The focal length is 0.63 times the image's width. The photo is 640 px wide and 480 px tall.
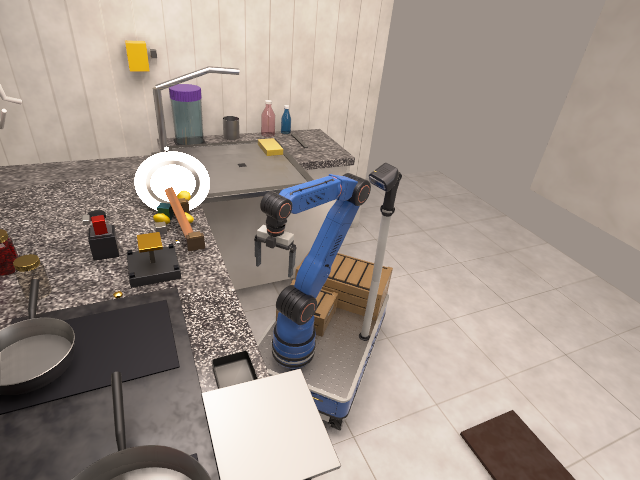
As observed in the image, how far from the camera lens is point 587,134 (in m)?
3.955

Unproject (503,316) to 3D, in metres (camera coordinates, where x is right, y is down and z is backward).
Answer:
(1.250, 0.521, -2.807)

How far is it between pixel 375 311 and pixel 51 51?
2.154 meters

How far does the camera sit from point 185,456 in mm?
843

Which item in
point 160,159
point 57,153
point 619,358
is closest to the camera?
point 160,159

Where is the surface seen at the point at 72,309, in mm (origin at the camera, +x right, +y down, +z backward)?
(-747, 210, -1244)

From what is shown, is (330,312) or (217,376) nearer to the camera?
(217,376)

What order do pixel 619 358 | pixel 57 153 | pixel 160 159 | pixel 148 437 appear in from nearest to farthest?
pixel 148 437, pixel 160 159, pixel 57 153, pixel 619 358

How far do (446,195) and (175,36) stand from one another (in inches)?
118.66

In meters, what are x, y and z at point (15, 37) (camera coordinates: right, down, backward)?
(-1.489, -0.991, -2.016)

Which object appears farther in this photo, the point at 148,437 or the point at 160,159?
the point at 160,159

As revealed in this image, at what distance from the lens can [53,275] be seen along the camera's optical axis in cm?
138.6

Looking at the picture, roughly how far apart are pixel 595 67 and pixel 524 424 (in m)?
3.392

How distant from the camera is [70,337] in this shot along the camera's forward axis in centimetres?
111.7

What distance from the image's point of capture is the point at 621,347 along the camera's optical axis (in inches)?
104.50

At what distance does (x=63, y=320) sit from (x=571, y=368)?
264.1 cm

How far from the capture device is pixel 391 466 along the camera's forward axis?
188.3cm

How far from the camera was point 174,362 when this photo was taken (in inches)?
43.56

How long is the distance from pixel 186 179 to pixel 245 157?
507 millimetres

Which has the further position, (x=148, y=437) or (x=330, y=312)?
(x=330, y=312)

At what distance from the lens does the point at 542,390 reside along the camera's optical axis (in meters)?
2.315

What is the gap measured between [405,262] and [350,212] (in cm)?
156.8

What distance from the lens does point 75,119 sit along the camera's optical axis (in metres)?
2.307
